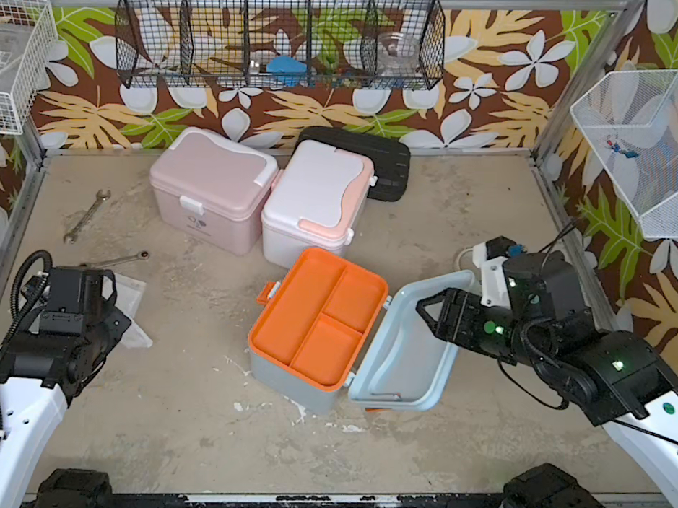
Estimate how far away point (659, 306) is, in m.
0.897
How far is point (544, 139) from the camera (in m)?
1.228
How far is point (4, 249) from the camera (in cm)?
112.8
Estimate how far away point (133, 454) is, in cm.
82.6
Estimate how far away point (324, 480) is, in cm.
80.3
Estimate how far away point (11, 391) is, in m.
0.514
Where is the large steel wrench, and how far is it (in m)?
(69, 237), 1.085 m
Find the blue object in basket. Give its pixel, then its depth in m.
(289, 71), 0.960 m
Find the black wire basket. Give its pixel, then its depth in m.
(385, 28), 0.989 m
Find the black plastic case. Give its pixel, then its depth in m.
(390, 158), 1.152 m
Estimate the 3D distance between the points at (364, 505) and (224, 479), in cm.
21.1
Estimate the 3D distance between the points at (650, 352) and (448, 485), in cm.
42.7
